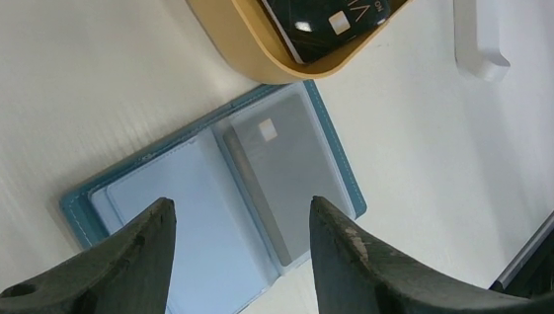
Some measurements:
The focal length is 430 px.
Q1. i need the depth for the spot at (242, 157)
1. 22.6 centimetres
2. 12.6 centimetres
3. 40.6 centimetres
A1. 1

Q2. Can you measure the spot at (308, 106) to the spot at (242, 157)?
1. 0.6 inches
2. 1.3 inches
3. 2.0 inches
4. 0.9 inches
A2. 3

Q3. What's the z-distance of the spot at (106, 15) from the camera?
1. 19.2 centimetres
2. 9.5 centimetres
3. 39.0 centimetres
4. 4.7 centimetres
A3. 1

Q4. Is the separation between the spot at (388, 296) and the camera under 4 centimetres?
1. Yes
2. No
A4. 2

